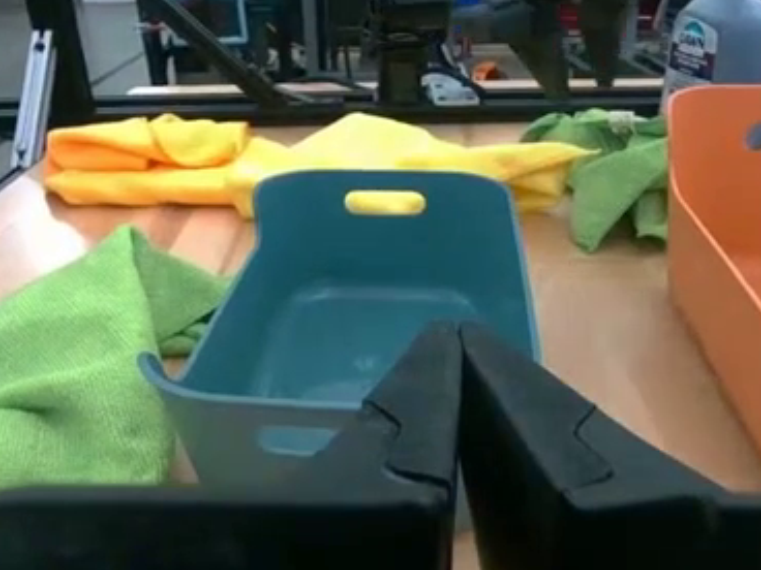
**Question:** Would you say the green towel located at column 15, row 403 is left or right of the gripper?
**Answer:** left

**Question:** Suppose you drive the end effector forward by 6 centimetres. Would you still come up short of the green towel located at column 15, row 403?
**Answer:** yep

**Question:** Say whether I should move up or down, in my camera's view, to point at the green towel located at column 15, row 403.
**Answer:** down

